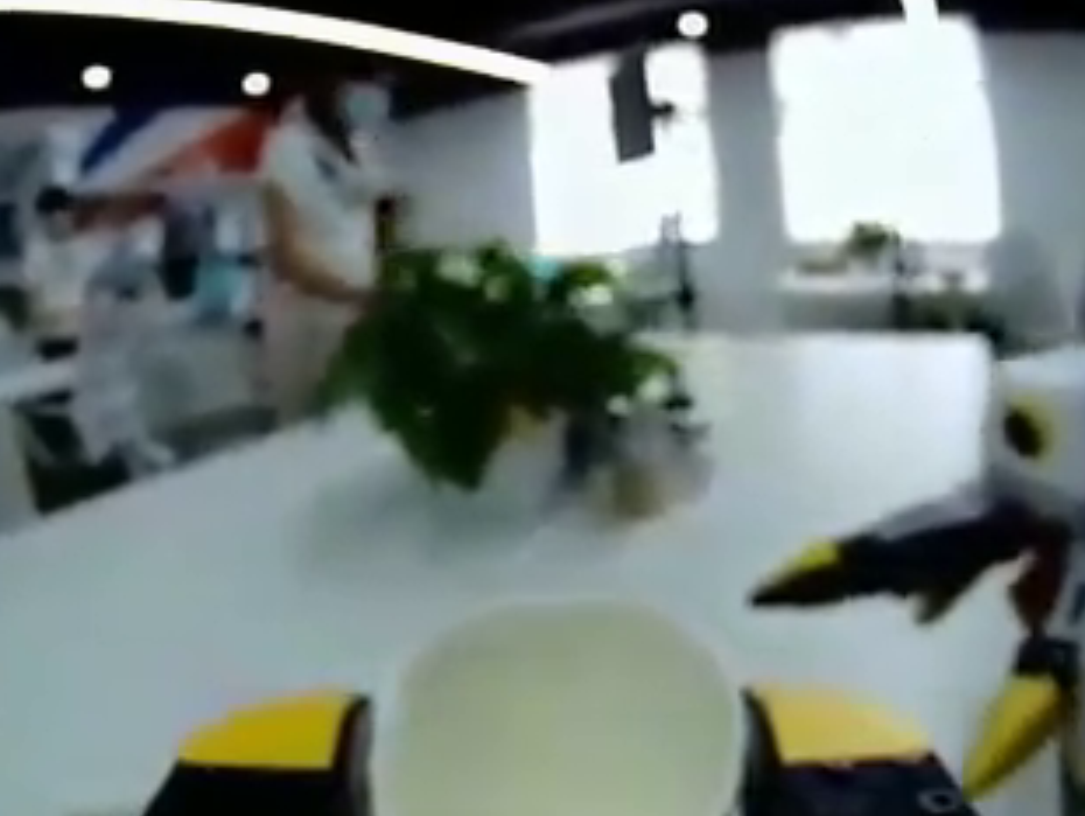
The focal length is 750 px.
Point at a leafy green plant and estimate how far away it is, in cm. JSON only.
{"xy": [477, 344], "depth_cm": 73.8}
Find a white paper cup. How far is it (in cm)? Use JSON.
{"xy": [509, 796], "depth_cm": 9.1}
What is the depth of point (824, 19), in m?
4.73
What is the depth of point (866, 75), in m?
4.66
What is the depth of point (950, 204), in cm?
453.6
